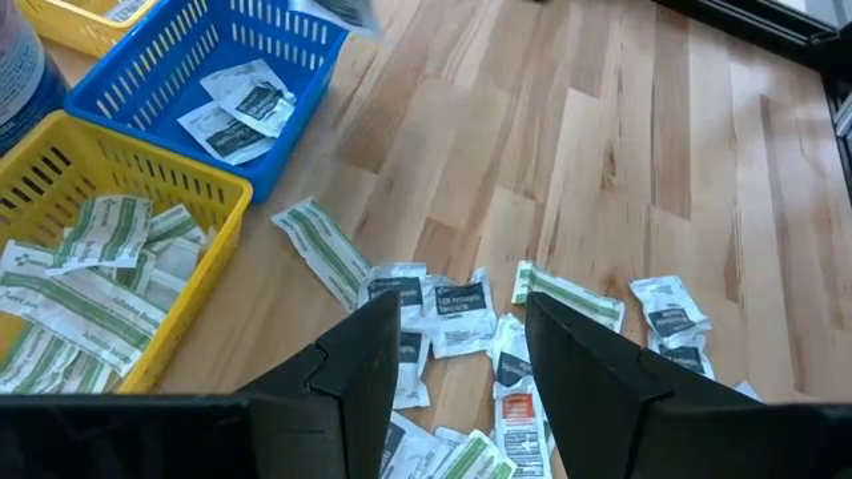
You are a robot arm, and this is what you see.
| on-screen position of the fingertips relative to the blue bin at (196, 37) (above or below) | Below |
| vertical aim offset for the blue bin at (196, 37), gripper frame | 4 in up |
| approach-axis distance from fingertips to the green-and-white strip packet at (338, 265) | 6 in |
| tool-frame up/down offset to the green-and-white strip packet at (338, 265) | 2 in down |
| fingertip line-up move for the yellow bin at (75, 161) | 8 in left, 1 in up |
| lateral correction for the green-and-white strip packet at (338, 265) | Left |
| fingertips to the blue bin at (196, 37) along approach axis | 10 in |
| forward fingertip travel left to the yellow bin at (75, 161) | 6 in |
